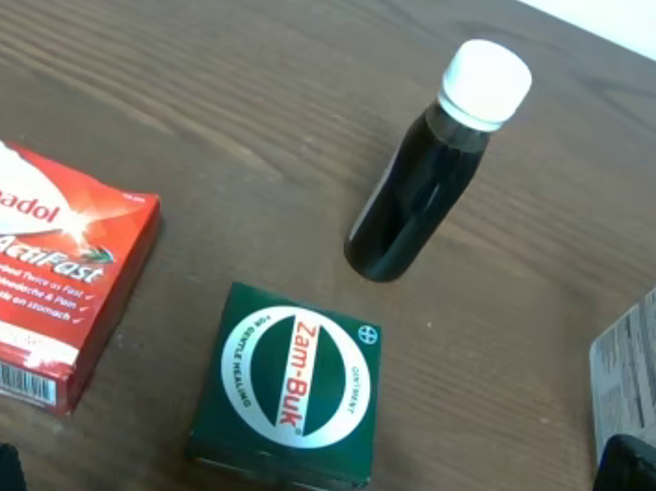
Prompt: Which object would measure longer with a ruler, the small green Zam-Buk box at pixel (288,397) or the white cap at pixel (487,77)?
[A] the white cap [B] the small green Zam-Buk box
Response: B

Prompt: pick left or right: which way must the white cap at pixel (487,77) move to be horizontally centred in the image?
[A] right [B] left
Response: B

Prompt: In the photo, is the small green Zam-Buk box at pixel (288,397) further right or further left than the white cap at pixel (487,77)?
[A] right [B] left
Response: B

